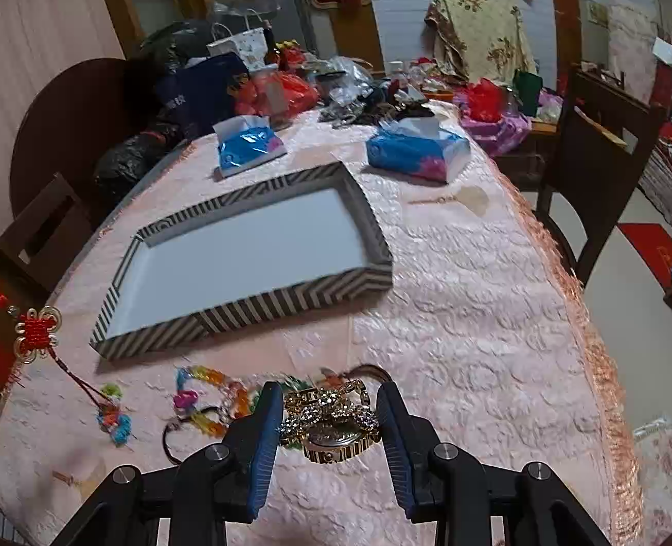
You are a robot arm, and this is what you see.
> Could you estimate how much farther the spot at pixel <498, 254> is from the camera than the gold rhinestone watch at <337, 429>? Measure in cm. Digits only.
19.3
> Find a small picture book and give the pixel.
not in the image
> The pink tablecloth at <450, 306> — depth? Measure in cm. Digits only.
26.1
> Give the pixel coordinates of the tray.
<270, 301>
